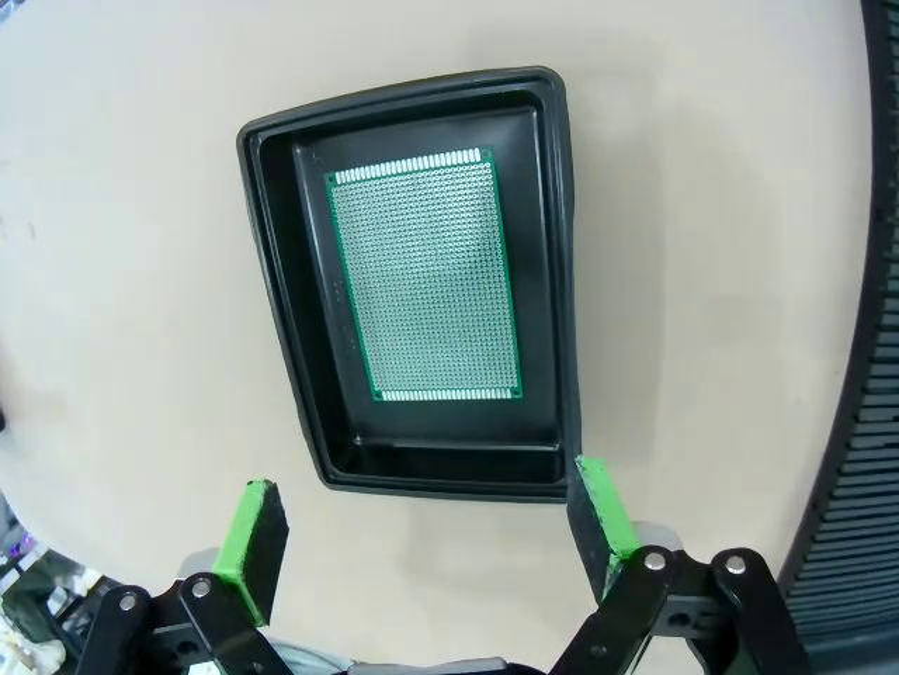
Q1. What's your best estimate of how long the perforated green board is (cm)? Round it.
A1. around 12 cm

